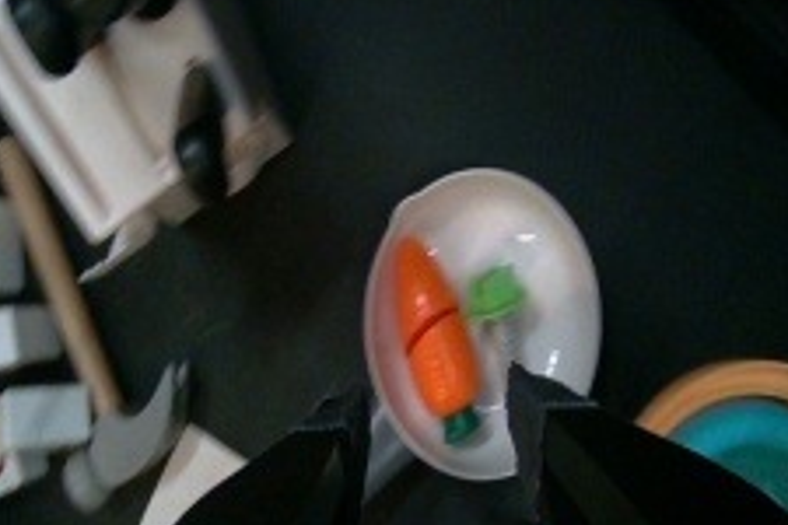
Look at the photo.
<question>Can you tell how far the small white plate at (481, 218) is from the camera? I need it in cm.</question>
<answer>Close to 28.7 cm.</answer>
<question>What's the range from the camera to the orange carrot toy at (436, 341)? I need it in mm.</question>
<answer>Roughly 272 mm.</answer>
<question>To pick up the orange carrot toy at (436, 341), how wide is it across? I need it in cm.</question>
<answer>It measures about 3.1 cm.</answer>
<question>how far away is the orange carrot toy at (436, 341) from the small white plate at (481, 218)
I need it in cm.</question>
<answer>I get 5.6 cm.</answer>
